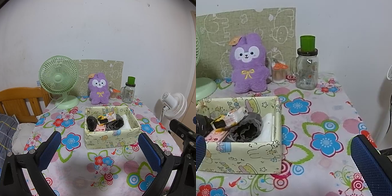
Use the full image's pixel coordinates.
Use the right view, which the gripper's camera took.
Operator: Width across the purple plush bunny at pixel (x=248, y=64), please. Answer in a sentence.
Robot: To fit around the purple plush bunny at pixel (x=248, y=64), the fingers should spread 122 mm.
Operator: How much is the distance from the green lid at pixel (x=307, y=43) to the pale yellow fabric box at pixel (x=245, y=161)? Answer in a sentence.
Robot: The estimated distance from the pale yellow fabric box at pixel (x=245, y=161) to the green lid at pixel (x=307, y=43) is 413 mm.
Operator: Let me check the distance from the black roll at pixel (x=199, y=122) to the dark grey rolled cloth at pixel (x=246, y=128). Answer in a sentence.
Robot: Taking depth into account, the black roll at pixel (x=199, y=122) and the dark grey rolled cloth at pixel (x=246, y=128) are 100 mm apart.
